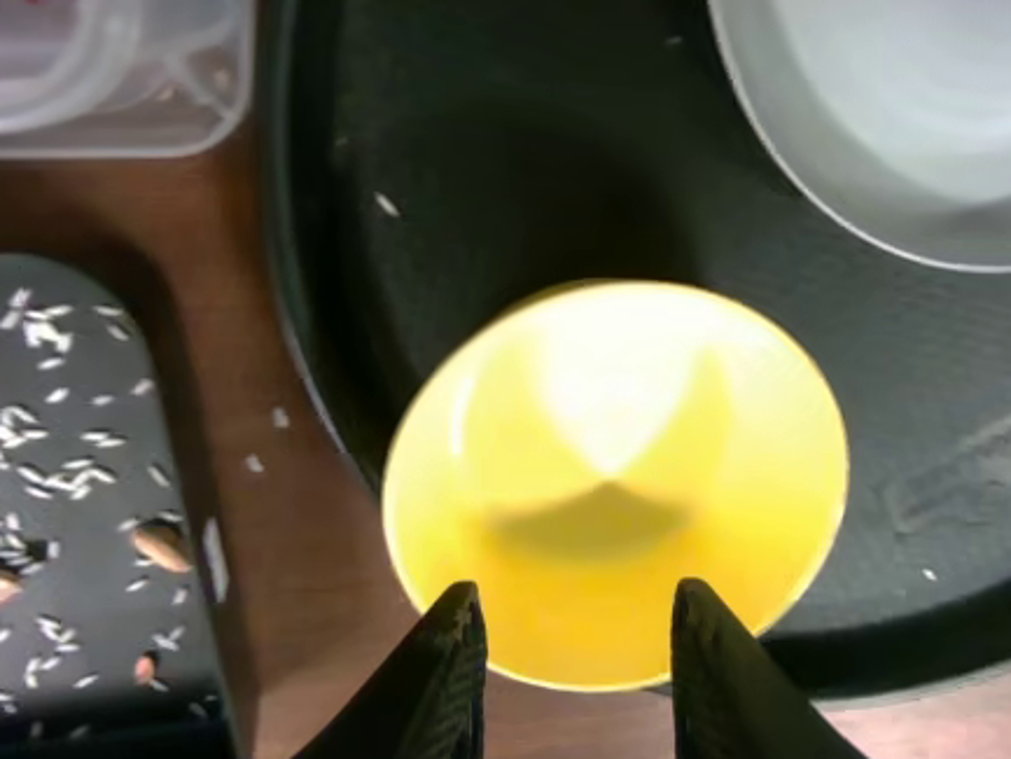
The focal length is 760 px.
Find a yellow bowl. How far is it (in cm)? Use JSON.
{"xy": [615, 479], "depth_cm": 24.1}
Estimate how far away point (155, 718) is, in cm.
25.7
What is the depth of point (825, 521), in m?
0.210
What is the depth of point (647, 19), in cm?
20.0
